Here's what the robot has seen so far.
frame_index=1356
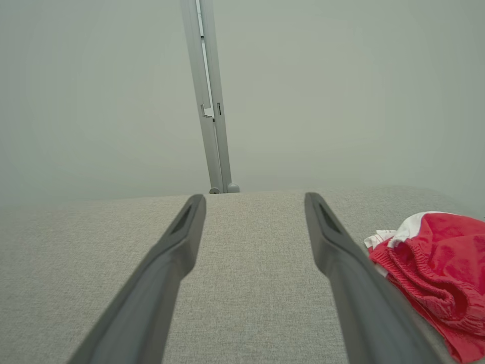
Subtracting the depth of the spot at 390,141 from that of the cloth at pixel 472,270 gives -0.49 metres.
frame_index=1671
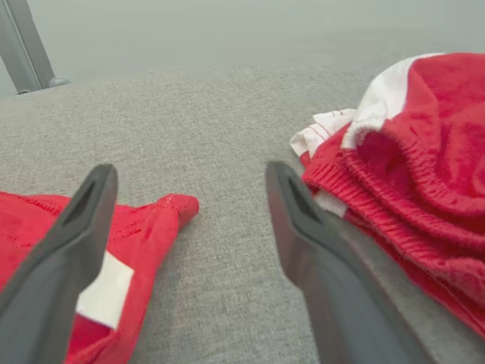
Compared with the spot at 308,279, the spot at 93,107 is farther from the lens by 0.20 metres.
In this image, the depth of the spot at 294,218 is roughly 0.09 metres.
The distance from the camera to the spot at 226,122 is 0.26 metres.
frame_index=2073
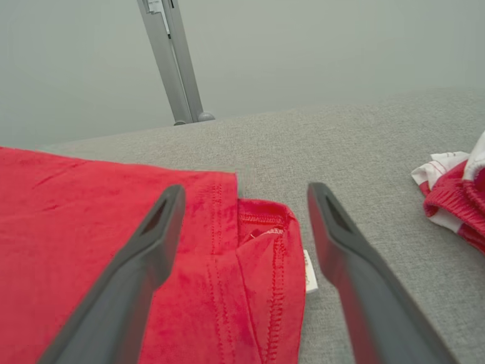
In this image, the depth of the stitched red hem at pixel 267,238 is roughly 0.19 metres.
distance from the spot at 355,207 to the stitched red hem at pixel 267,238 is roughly 0.08 metres
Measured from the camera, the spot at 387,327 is 0.06 metres away.
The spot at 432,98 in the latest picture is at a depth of 0.37 metres.
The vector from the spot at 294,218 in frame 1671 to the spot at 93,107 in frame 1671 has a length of 0.25 metres.
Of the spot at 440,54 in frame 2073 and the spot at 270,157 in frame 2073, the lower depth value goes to the spot at 270,157 in frame 2073.
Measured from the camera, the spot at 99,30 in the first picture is 0.64 metres away.
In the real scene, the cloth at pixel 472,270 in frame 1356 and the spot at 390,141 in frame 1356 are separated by 0.57 metres, point to point.
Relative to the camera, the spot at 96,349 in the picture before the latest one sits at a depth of 0.12 metres.
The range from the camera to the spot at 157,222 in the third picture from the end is 0.41 metres.
